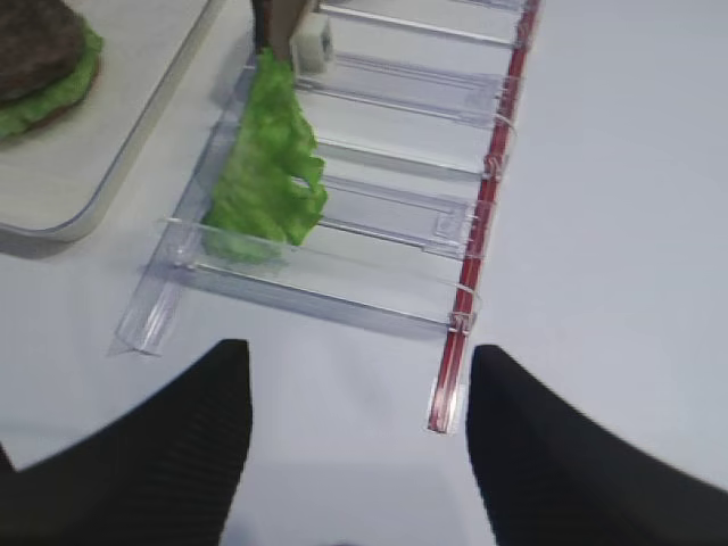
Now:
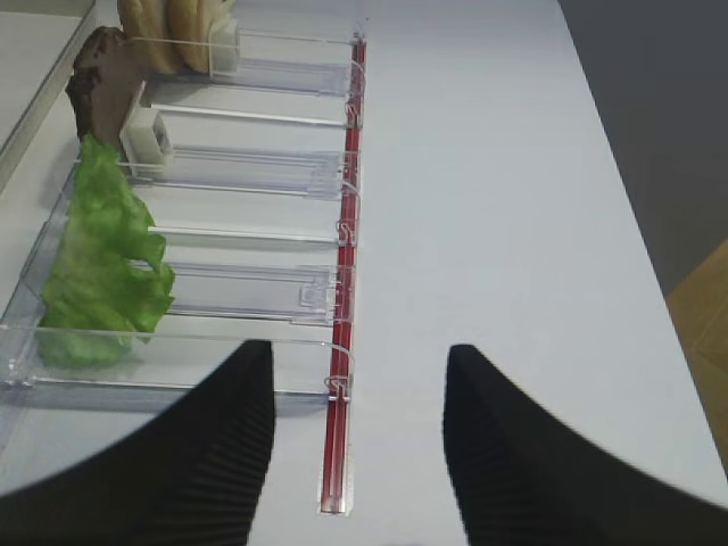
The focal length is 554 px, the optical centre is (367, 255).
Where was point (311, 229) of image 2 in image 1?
[457, 158]
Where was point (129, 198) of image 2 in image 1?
[297, 119]
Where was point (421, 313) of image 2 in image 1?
[556, 264]
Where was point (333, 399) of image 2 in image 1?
[453, 331]
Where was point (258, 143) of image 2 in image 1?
[418, 57]
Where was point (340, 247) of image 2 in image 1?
[483, 180]
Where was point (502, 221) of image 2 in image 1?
[668, 177]
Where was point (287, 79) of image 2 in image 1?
out of view
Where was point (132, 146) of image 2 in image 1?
[299, 53]
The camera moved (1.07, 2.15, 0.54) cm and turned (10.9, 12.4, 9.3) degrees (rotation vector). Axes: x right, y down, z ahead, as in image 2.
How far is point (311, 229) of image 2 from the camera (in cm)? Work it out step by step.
In image 1: (457, 158)
Lens distortion: small
Without the rotation = (457, 158) rotated by (-10.9, -12.4, -9.3) degrees = (328, 261)
Parallax in y = 261 - 229 = 32 px
Pixels from centre = 261 - 255 = 6 px
Depth = (focal length * move down - pixels from centre * move ahead) / parallax = (554 * 2.15 - 6 * 0.54) / 32 = (1191.1 - 3.24) / 32 = 1187.86 / 32 = 37.1 cm
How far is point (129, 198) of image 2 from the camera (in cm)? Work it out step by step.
In image 1: (297, 119)
Lens distortion: small
Without the rotation = (297, 119) rotated by (-10.9, -12.4, -9.3) degrees = (160, 246)
Parallax in y = 246 - 198 = 48 px
Pixels from centre = 246 - 255 = -9 px
Depth = (focal length * move down - pixels from centre * move ahead) / parallax = (554 * 2.15 - (-9) * 0.54) / 48 = (1191.1 - (-4.86)) / 48 = 1195.96 / 48 = 24.9 cm
